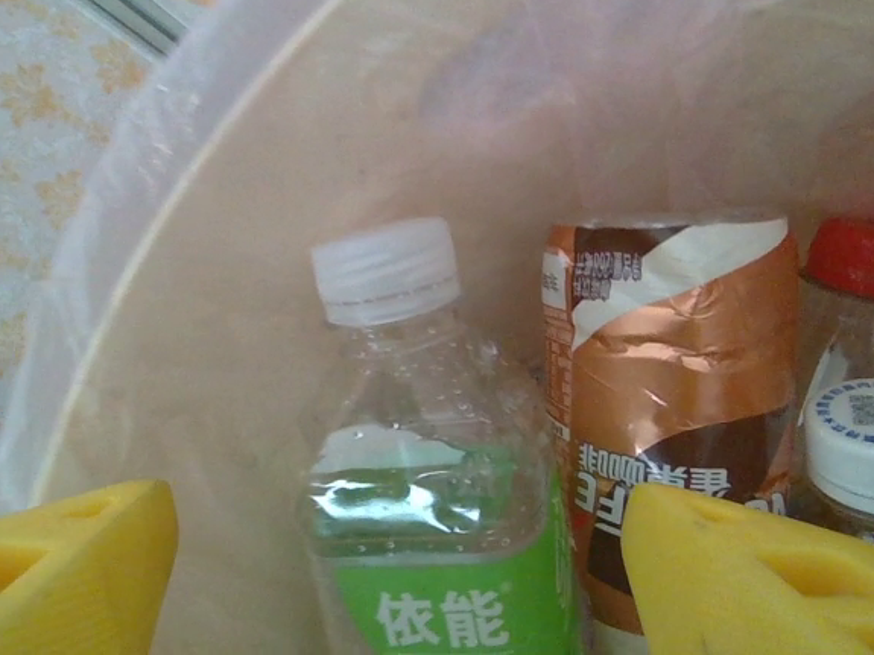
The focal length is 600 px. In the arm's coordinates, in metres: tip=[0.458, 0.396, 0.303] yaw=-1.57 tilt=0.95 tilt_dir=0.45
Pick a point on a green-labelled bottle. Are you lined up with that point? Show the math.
Green-labelled bottle: pixel (430, 458)
Going straight down, the gripper lands at: (478, 510)
Error right in the picture ≈ -0.009 m
Error up in the picture ≈ 0.010 m
Picture right, in the arm's axes = (cos(yaw), sin(yaw)) = (cos(-1.57), sin(-1.57)) = (0.001, -1.000)
Picture up, in the arm's axes = (-sin(yaw), cos(yaw)) = (1.000, 0.001)
Move = error right × picture right + error up × picture up = -0.009 × (0.001, -1.000) + 0.010 × (1.000, 0.001) = (0.010, 0.009) m
Goal = tip + move = (0.458, 0.396) + (0.010, 0.009) = (0.468, 0.405) m
Distance to move = √(0.010² + 0.009²) = 0.013 m
Lined up (within 0.02 m)? 0.013 < 0.02, so yes
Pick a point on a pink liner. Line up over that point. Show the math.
Pink liner: pixel (288, 154)
Going straight down, the gripper lands at: (478, 510)
Error right in the picture ≈ -0.020 m
Error up in the picture ≈ 0.066 m
Picture right, in the arm's axes = (cos(yaw), sin(yaw)) = (cos(-1.57), sin(-1.57)) = (0.001, -1.000)
Picture up, in the arm's axes = (-sin(yaw), cos(yaw)) = (1.000, 0.001)
Move = error right × picture right + error up × picture up = -0.020 × (0.001, -1.000) + 0.066 × (1.000, 0.001) = (0.066, 0.020) m
Goal = tip + move = (0.458, 0.396) + (0.066, 0.020) = (0.524, 0.416) m
Distance to move = √(0.066² + 0.020²) = 0.069 m
Lined up before the move (within 0.02 m)? 0.069 ≥ 0.02, so no
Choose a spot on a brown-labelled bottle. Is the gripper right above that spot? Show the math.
Brown-labelled bottle: pixel (681, 367)
Going straight down, the gripper lands at: (478, 510)
Error right in the picture ≈ 0.039 m
Error up in the picture ≈ 0.029 m
Picture right, in the arm's axes = (cos(yaw), sin(yaw)) = (cos(-1.57), sin(-1.57)) = (0.001, -1.000)
Picture up, in the arm's axes = (-sin(yaw), cos(yaw)) = (1.000, 0.001)
Move = error right × picture right + error up × picture up = 0.039 × (0.001, -1.000) + 0.029 × (1.000, 0.001) = (0.029, -0.039) m
Goal = tip + move = (0.458, 0.396) + (0.029, -0.039) = (0.487, 0.357) m
Distance to move = √(0.029² + (-0.039)²) = 0.049 m
Lined up (within 0.02 m)? 0.049 ≥ 0.02, so no
